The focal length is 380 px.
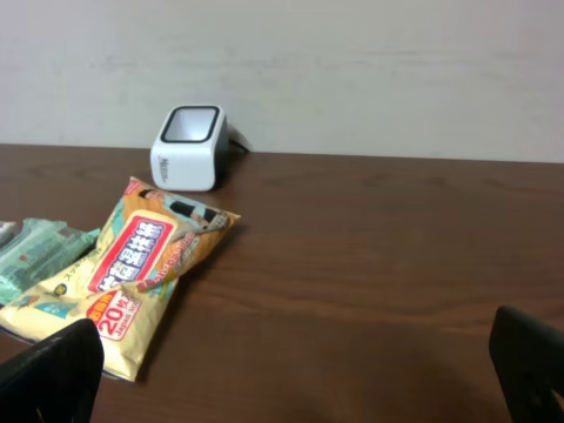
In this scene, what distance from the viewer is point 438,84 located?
52.0cm

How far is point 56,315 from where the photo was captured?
0.913 ft

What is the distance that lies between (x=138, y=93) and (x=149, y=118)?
4.2 centimetres

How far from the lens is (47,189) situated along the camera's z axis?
54.6cm

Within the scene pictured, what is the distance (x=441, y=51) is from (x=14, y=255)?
0.542 meters

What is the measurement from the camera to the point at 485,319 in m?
0.306

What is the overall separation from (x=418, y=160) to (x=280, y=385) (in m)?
0.420

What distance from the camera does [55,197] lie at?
524mm

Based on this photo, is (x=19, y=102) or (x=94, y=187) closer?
(x=94, y=187)

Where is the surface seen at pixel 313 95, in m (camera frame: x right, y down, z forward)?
(0.046, -0.171, 0.564)

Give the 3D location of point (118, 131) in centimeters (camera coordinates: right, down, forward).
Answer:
(-28.4, -13.9, 66.2)

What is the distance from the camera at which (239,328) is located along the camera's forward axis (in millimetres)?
314

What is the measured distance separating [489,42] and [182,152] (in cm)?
41.9

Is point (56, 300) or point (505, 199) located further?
point (505, 199)

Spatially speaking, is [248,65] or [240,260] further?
[248,65]

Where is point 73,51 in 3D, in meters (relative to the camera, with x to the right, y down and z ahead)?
(-0.329, -0.253, 0.601)

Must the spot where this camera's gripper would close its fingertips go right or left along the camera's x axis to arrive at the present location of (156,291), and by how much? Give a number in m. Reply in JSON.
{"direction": "left", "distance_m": 0.101}

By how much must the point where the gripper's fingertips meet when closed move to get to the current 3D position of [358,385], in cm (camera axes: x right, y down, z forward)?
(5.2, 8.7, 16.9)

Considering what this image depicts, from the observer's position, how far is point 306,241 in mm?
410

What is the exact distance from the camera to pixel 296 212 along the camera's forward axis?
46.4 centimetres

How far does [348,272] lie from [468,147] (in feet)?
1.066

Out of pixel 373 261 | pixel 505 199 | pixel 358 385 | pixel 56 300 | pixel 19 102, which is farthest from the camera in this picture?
pixel 19 102

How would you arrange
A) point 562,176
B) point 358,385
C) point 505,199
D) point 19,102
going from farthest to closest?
point 19,102
point 562,176
point 505,199
point 358,385

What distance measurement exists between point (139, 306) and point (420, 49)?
1.515 feet

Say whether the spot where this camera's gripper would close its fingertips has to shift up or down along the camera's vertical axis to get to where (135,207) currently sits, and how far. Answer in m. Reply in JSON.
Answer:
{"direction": "up", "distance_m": 0.038}

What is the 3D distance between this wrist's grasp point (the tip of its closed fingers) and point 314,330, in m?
0.222

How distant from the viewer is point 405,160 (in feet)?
1.885
